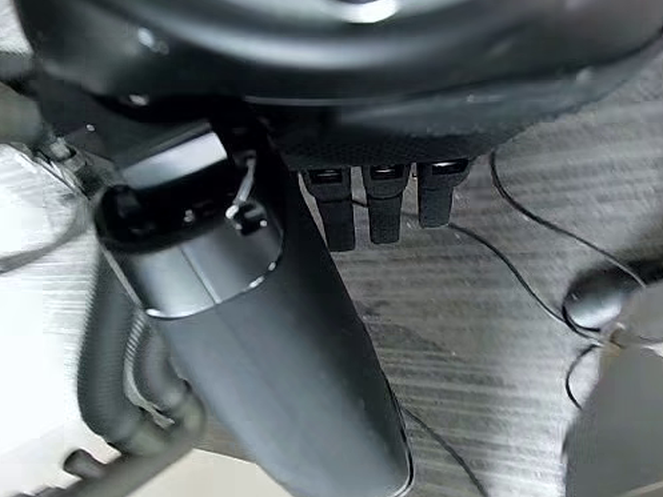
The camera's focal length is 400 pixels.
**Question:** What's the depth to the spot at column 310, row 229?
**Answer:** It's roughly 7.4 centimetres from the lens.

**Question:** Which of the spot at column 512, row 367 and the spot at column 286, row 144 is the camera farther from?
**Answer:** The spot at column 512, row 367 is more distant.

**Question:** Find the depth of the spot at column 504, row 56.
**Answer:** 5.2 centimetres or so.

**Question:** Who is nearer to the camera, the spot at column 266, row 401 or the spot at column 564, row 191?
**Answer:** Going with the spot at column 266, row 401.

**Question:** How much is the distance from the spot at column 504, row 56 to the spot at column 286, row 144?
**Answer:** ~3.6 centimetres

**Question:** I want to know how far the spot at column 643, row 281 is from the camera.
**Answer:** I'd say 51.3 centimetres.

